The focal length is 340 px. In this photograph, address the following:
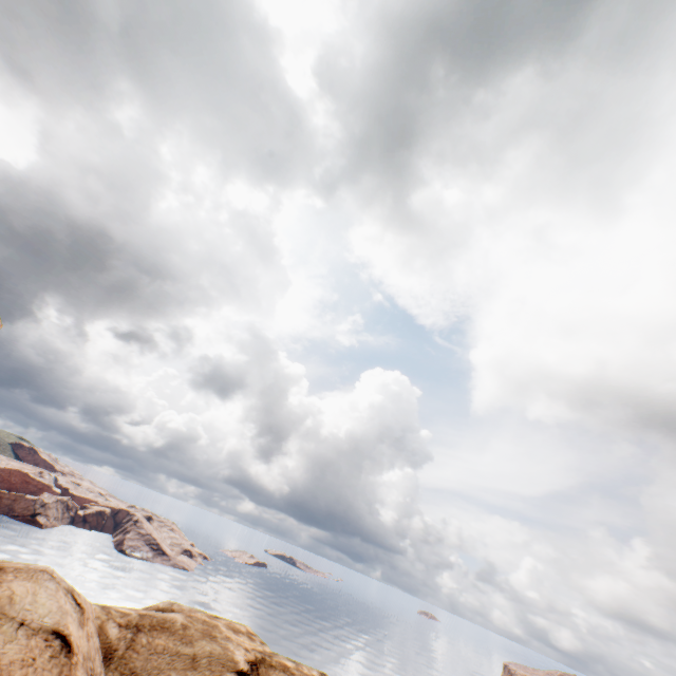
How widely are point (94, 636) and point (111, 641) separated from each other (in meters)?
1.59

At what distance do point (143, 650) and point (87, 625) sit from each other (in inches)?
74.6

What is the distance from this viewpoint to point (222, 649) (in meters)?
5.69

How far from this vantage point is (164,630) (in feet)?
19.3

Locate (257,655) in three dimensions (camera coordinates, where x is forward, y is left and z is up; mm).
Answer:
(5789, 1384, -5436)

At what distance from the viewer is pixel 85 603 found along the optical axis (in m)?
4.43

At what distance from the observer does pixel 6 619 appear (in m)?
3.23

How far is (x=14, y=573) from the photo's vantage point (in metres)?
3.92

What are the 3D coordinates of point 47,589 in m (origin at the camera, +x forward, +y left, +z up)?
(3.92, 3.37, -2.92)

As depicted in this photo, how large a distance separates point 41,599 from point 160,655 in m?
2.74

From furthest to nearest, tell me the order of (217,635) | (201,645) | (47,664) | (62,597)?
1. (217,635)
2. (201,645)
3. (62,597)
4. (47,664)

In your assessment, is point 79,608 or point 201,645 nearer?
point 79,608

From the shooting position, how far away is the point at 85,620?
4.13 metres

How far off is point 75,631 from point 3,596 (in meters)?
0.83

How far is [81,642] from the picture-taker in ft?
12.3

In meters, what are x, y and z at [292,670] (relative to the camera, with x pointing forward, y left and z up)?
(5.69, 0.77, -5.59)

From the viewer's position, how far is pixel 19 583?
3.77 m

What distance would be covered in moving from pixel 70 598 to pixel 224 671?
256cm

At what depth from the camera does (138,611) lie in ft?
20.6

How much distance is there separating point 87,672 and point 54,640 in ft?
1.94

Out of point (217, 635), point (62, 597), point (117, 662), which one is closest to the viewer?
point (62, 597)

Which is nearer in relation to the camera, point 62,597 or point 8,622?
point 8,622
